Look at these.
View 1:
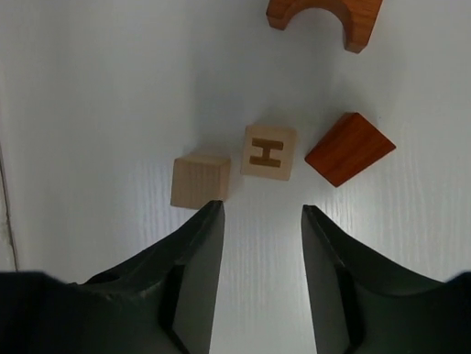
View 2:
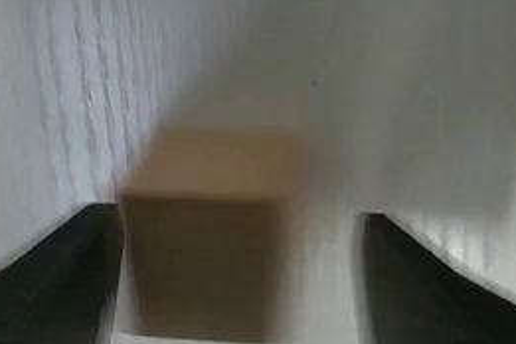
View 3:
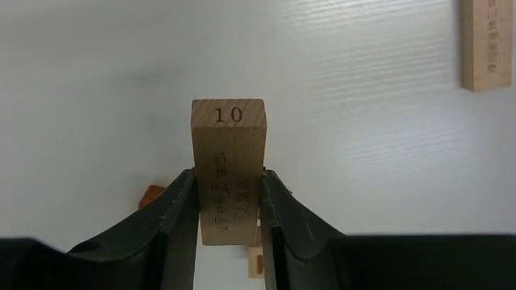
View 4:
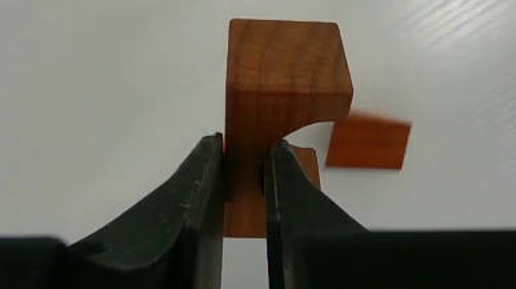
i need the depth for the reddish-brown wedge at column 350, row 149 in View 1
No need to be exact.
211mm.
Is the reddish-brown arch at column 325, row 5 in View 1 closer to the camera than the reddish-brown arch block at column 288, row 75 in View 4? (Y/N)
N.
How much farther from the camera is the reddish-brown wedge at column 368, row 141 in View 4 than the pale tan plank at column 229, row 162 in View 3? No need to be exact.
165mm.
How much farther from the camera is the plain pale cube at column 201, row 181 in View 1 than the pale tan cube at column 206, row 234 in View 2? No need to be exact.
84mm.
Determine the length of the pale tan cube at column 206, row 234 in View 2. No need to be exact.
40mm.
